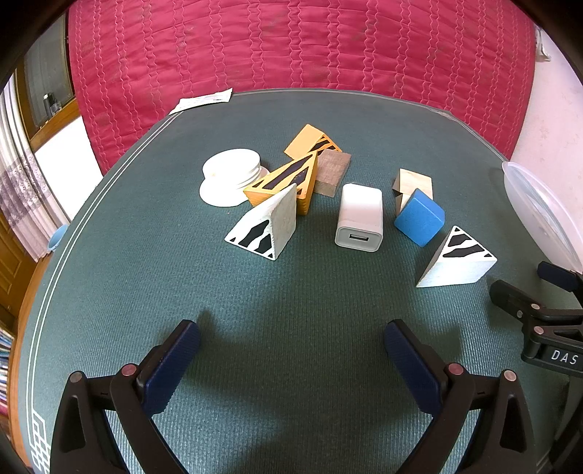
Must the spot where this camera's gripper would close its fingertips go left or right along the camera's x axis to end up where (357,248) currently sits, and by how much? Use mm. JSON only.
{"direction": "right", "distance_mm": 40}

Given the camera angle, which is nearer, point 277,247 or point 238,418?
point 238,418

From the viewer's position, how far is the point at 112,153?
53.3 centimetres

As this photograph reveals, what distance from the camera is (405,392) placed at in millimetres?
85

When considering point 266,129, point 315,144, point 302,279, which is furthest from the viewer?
point 266,129

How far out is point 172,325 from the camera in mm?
109

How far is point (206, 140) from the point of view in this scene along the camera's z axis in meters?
0.26

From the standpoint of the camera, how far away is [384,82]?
0.45 meters

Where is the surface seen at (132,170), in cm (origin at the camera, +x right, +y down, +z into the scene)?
(-21.3, -11.4, 22.6)

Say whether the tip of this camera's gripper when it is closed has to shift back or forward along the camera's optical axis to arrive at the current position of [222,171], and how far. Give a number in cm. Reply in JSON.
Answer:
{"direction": "forward", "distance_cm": 3.0}

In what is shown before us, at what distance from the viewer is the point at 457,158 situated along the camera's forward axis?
245mm

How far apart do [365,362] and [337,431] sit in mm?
37

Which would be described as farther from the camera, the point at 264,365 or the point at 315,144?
the point at 315,144

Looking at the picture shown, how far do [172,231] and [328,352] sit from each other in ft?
0.45

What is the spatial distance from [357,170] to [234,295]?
162 mm

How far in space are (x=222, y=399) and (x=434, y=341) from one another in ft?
0.38

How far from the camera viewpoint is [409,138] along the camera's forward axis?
266 mm

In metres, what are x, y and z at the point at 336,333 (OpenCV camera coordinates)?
(0.022, 0.039, 0.107)

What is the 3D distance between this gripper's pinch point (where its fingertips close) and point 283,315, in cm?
1.8

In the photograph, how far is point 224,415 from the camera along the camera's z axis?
81 mm

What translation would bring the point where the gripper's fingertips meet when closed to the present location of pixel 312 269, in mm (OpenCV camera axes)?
(12, -27, 1)

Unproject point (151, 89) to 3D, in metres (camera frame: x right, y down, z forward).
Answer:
(-0.404, -0.474, 0.411)

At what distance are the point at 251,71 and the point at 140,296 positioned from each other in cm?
59.0

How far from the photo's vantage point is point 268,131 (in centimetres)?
26.2

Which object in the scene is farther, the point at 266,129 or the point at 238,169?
the point at 266,129

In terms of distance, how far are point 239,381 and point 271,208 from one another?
0.08 meters

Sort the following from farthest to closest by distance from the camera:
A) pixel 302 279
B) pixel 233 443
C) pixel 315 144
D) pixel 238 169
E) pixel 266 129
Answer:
pixel 266 129
pixel 315 144
pixel 238 169
pixel 302 279
pixel 233 443
